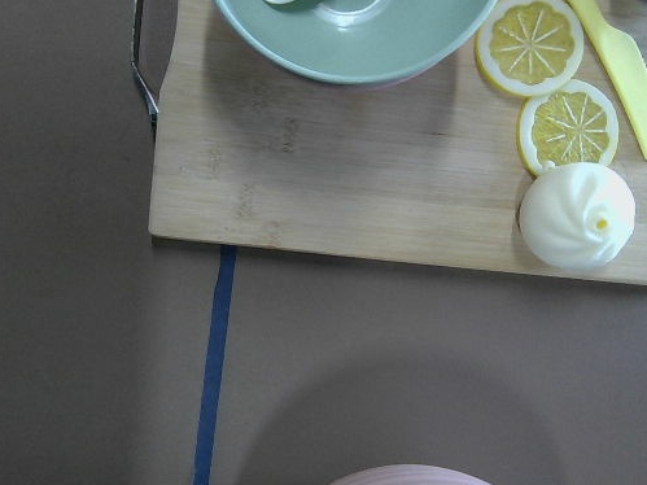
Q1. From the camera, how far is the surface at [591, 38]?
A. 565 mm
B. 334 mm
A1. B.

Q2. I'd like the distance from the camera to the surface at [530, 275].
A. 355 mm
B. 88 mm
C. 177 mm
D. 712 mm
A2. A.

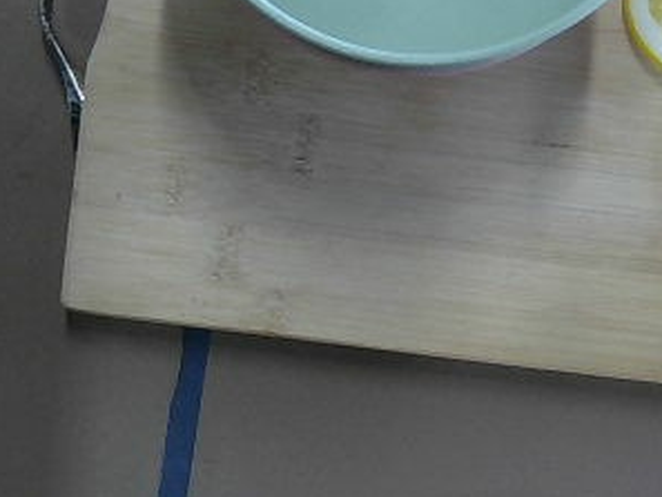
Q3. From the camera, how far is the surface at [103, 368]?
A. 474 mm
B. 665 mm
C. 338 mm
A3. C.

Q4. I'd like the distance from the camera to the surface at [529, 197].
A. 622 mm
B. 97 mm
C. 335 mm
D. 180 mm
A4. C.

